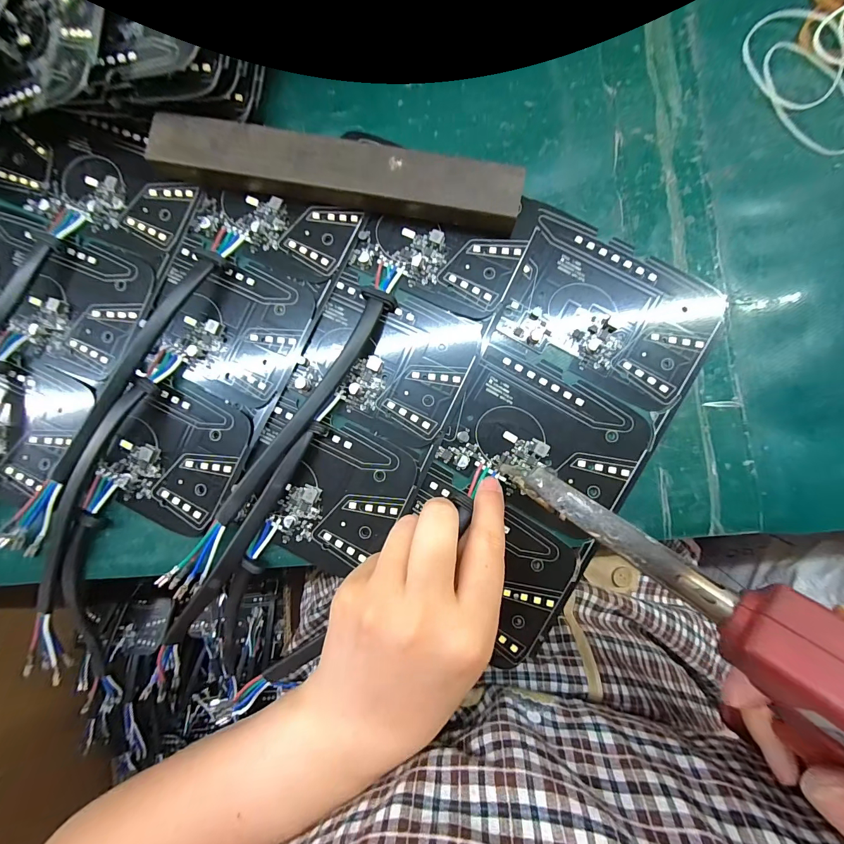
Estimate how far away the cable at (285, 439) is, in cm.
20.1
